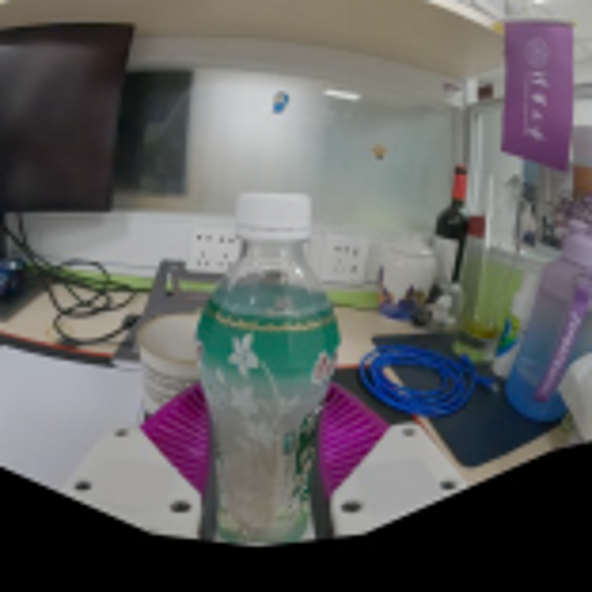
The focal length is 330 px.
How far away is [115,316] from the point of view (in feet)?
1.520

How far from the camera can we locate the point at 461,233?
0.549m

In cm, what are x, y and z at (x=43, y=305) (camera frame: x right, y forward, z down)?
(-41.6, 43.8, 3.3)

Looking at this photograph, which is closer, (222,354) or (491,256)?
(222,354)

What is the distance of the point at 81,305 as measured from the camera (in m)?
0.456

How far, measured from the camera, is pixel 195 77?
46.9cm

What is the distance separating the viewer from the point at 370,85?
516mm

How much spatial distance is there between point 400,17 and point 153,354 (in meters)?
0.503

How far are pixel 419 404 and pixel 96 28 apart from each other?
714 millimetres

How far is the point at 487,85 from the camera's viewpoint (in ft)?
1.776

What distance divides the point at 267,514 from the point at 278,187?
0.533 metres

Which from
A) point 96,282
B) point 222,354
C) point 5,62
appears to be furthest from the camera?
point 96,282

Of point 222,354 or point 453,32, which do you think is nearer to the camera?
point 222,354

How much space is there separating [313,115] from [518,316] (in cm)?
47.5

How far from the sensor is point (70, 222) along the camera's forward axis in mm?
497

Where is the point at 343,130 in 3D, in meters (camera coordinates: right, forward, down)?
(0.094, 0.553, -0.298)

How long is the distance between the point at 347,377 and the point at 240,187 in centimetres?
37.3

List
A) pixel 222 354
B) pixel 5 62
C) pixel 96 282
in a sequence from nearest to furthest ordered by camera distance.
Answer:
1. pixel 222 354
2. pixel 5 62
3. pixel 96 282

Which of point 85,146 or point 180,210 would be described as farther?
point 180,210

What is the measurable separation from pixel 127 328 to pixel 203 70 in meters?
0.452

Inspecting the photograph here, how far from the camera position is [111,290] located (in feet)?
1.779

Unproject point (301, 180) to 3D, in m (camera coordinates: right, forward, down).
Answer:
(0.013, 0.578, -0.209)

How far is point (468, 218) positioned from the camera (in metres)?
0.539
